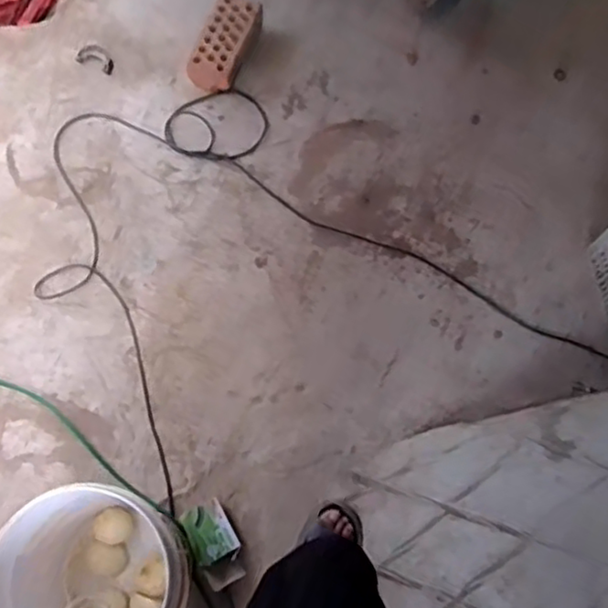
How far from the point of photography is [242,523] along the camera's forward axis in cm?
137.0

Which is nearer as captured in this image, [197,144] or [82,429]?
[82,429]

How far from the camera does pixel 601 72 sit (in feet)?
5.792

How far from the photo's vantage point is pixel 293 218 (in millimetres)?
1581

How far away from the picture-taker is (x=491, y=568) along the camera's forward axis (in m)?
1.352

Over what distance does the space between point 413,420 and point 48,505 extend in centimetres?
76.1

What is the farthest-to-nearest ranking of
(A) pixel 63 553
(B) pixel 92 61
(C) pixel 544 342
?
(B) pixel 92 61 > (C) pixel 544 342 > (A) pixel 63 553

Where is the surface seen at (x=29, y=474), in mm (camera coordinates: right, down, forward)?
(-586, 365, 1404)

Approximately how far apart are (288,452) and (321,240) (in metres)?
0.489

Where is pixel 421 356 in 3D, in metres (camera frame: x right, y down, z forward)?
(0.260, 0.117, 1.497)

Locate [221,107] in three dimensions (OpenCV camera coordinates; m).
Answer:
(-0.199, -0.471, 1.649)

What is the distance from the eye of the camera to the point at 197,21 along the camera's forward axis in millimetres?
1730

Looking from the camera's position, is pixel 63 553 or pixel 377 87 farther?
pixel 377 87

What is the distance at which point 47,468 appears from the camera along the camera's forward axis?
1407 millimetres

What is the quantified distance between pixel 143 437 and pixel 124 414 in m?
0.064

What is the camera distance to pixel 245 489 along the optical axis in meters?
1.396

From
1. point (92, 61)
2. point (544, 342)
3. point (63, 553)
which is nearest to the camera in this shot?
point (63, 553)

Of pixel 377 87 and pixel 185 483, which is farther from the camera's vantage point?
pixel 377 87

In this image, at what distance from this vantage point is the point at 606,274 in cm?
152.6

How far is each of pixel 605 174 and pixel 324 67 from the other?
0.734 meters

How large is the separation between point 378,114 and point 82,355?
915 millimetres

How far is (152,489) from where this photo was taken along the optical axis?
1.391 metres

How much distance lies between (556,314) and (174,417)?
88.7cm
